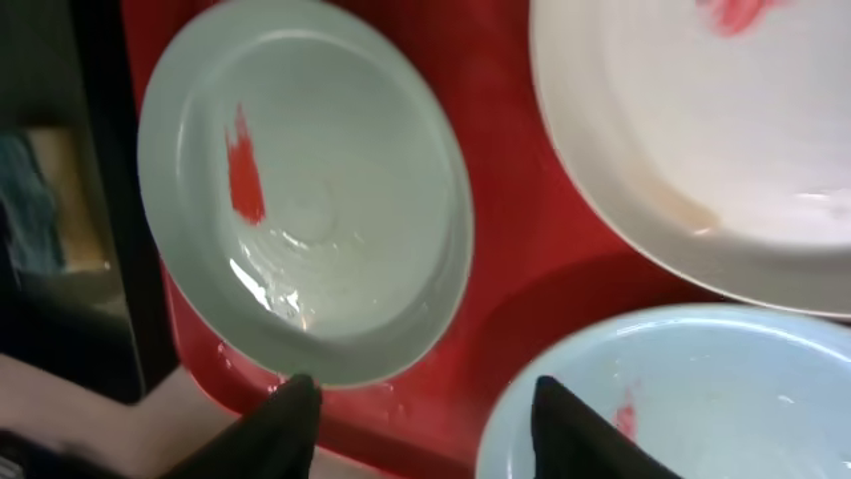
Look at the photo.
### Lateral offset direction of the bare tray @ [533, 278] relative to the TCP: left or right? Use a full sentence.
To center on the bare tray, the arm must translate right.

### gripper cam: up or down to line up with the white plate @ [692, 133]? Use a full sentence.
Aiming the end effector at the white plate @ [692, 133] requires, in the camera image, a move up.

### How far to the side of the end effector does the white plate @ [692, 133] lie? Roughly is fine. Use a full sentence.
To be in line with the white plate @ [692, 133], the fingertips should slide 0.09m right.

### For alignment with the mint plate @ [319, 186], how should the TCP move across and up or down in its own frame? Roughly is fine. Use a full sentence.
Aligning the claw with the mint plate @ [319, 186] in the gripper frame takes 0.05m left and 0.00m up.

